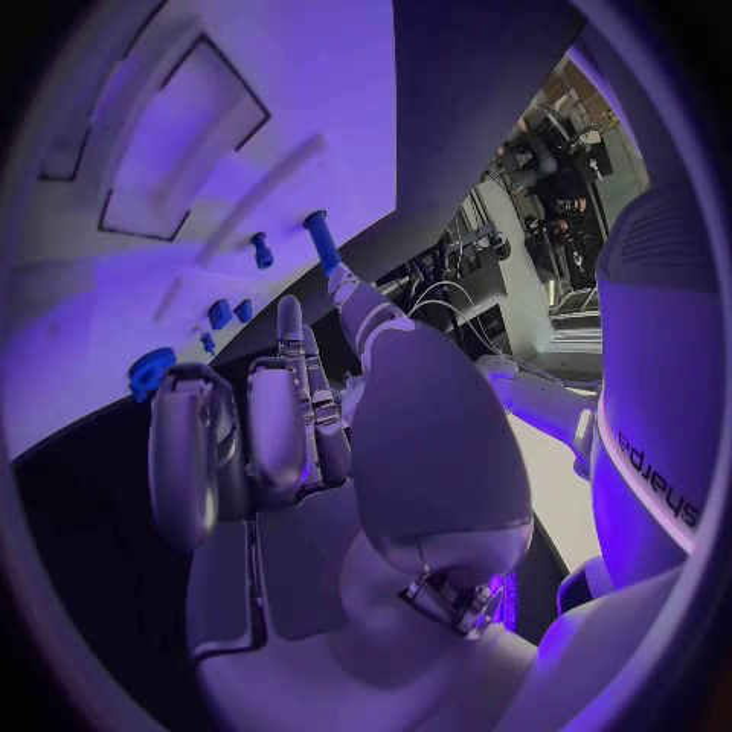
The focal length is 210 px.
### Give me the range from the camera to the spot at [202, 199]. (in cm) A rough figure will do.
7 cm.

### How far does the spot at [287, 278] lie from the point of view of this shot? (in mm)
239 mm.

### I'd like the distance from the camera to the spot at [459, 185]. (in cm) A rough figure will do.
25 cm.

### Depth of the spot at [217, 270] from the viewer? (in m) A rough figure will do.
0.13 m.

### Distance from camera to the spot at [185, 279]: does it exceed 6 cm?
Yes.

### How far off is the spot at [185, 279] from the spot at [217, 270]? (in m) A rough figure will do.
0.03 m.

